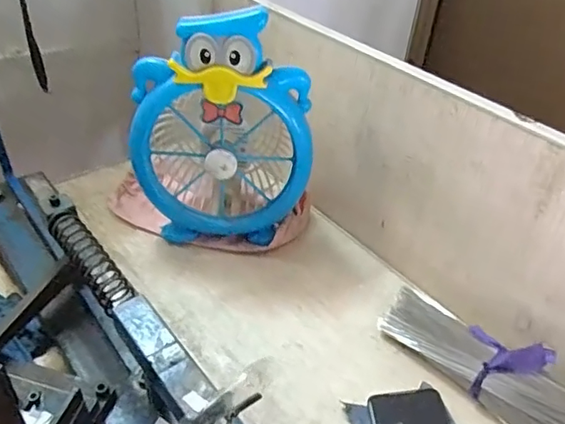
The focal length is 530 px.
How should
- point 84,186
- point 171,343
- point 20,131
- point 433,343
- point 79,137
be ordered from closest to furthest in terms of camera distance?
point 171,343 → point 433,343 → point 84,186 → point 20,131 → point 79,137

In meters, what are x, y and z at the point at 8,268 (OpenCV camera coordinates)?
(-0.346, 0.072, 0.678)

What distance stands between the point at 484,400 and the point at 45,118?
38.74 inches

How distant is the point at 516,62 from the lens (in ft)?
4.587

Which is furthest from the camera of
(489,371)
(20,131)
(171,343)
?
(20,131)

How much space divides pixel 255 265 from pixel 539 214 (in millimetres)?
367

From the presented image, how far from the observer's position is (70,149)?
1.223 meters

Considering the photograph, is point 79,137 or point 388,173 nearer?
point 388,173

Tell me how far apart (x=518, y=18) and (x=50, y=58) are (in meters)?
1.126

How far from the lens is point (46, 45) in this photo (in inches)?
40.51

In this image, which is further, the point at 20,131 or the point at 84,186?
the point at 20,131

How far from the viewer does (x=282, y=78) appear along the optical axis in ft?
2.136

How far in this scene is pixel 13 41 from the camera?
987 mm

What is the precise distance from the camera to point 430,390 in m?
0.550

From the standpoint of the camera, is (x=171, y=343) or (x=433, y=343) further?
(x=433, y=343)

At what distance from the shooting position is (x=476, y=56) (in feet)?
4.984

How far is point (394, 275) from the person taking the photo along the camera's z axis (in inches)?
28.16

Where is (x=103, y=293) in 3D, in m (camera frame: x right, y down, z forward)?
(-0.157, 0.072, 0.467)

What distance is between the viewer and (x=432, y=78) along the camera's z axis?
1.912 feet

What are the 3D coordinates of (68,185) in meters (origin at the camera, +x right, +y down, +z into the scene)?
(-0.329, -0.040, 0.830)

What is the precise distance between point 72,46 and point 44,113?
0.483 feet

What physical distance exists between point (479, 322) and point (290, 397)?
0.252 m

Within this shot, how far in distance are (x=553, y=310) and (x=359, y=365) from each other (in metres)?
0.219
